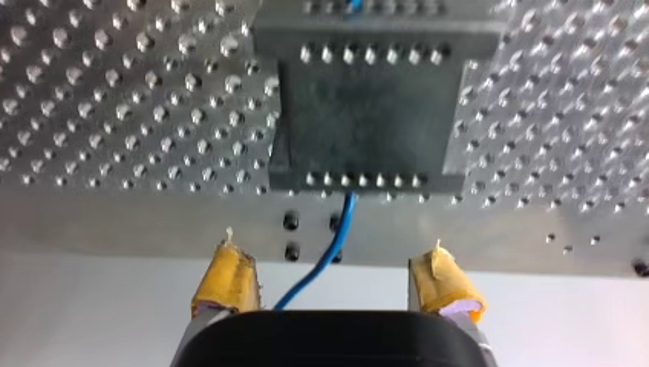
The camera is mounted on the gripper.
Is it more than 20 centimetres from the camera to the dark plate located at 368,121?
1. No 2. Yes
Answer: 1
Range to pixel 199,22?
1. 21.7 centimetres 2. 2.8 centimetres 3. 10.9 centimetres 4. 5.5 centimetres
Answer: 1
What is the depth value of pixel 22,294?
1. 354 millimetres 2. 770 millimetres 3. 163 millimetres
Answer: 1
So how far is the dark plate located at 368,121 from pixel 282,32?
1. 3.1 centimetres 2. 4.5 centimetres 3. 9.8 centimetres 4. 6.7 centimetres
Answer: 1
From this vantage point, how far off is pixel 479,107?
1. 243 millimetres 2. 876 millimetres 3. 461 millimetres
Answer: 1
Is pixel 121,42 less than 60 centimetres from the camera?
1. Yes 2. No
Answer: 1
